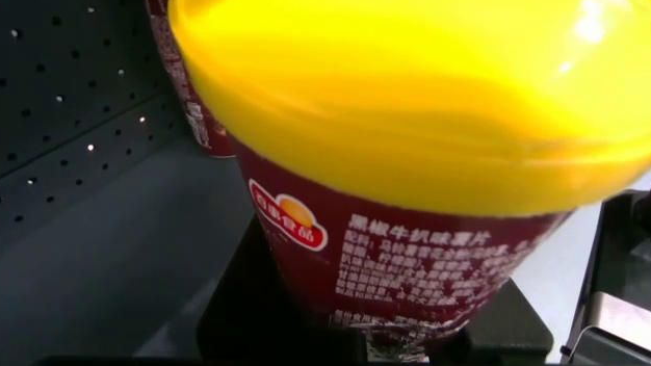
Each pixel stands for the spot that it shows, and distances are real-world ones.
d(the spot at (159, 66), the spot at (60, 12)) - 3.3 inches
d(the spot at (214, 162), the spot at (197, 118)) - 2.0 inches
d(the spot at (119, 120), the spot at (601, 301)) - 21.6 inches
